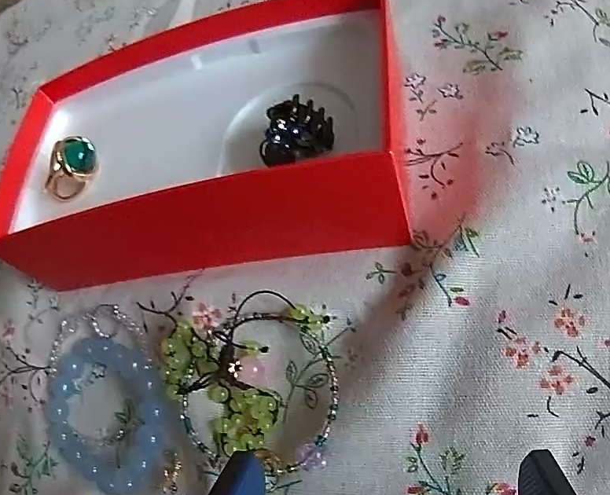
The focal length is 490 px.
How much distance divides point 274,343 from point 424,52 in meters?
0.16

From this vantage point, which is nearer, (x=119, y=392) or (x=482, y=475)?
(x=482, y=475)

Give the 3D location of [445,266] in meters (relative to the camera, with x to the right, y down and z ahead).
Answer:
(0.048, 0.006, 0.163)

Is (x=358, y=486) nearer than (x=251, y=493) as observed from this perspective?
No

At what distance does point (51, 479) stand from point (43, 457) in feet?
0.04

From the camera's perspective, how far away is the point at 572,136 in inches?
6.78

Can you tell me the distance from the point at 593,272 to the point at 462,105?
0.09 metres

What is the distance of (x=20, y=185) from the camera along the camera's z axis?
0.21 meters

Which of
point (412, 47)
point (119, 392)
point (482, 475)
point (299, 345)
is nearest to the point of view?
point (482, 475)

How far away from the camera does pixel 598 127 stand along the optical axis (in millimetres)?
172

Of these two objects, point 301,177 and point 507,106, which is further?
point 507,106

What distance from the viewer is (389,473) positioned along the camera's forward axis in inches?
5.82

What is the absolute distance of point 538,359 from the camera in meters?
0.14

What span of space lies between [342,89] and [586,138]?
0.10 m

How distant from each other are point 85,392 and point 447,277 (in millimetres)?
168

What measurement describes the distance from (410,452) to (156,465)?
10.3cm

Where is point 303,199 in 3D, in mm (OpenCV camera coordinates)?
(-1, -16, 155)

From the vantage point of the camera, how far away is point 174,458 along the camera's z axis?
173 mm

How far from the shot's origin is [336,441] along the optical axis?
158mm

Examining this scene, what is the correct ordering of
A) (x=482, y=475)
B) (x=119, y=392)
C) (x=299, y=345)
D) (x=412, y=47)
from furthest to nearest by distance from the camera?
(x=412, y=47), (x=119, y=392), (x=299, y=345), (x=482, y=475)

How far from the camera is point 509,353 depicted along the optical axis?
0.15 meters

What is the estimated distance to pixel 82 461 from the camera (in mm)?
190

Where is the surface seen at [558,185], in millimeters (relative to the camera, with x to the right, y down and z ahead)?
(93, -27, 162)
